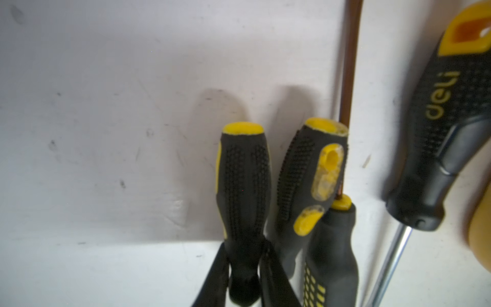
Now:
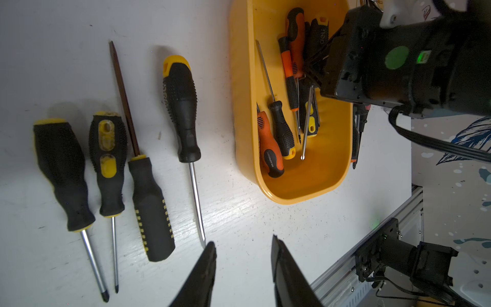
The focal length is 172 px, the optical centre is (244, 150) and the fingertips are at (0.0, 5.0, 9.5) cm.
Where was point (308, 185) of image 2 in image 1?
out of view
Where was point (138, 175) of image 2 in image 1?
[336, 235]
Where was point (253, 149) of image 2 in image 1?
out of view
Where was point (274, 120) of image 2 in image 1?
out of view
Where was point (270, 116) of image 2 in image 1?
out of view
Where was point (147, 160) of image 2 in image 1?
[352, 212]
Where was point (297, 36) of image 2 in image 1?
out of view
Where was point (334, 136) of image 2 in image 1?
out of view
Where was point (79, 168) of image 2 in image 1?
[264, 214]
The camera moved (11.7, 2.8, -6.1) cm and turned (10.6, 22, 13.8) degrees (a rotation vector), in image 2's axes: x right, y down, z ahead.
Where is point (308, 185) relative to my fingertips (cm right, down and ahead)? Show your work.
In image 1: out of view, so can't triangulate
Depth ≈ 22.2 cm
Right of the camera ≈ 8.2 cm
Down from the camera ≈ 4.2 cm
From the fingertips = (right, down, depth) − fingertips = (8.2, 4.2, 22.2) − (0.0, 5.0, 9.5) = (8.2, -0.8, 12.7) cm
Between the fingers? no
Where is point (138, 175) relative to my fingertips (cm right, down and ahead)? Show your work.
In image 1: (336, 235)
Lens distortion: small
Corrected for the turn = (336, 235) rotated by (-10.6, -22, -13.8) degrees = (287, 246)
Disparity in x = 287 − 138 = 149 px
Pixels from centre = 287 − 244 = 43 px
Depth = (focal length × move right − pixels from centre × move ahead) ÷ disparity = (172 × 11.7 − 43 × (-6.1)) ÷ 149 = (2012.4 − (-262.3)) ÷ 149 = 2274.7 ÷ 149 = 15.3 cm
Right of the camera ≈ -9.5 cm
Down from the camera ≈ 2.0 cm
From the fingertips = (right, down, depth) − fingertips = (-9.5, 2.0, 15.3) − (0.0, 5.0, 9.5) = (-9.5, -3.0, 5.8) cm
Between the fingers? no
